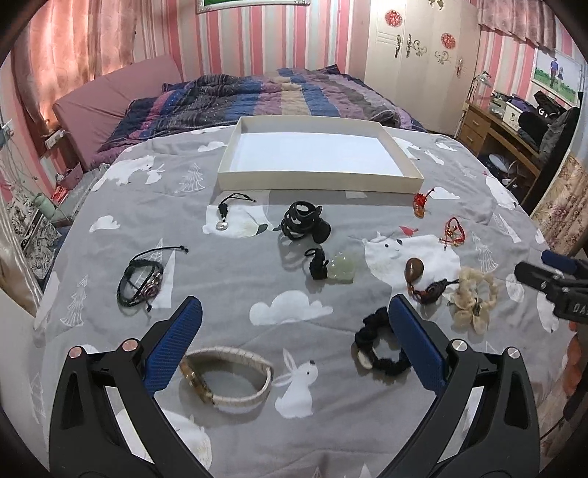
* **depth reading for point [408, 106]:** 2179 mm
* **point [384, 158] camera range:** 421 mm
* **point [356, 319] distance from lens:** 211 mm
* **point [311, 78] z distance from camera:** 1810 mm
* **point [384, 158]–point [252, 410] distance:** 465 mm
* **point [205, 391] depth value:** 134 mm
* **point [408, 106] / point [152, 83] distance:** 2891 mm
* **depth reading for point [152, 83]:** 1601 mm
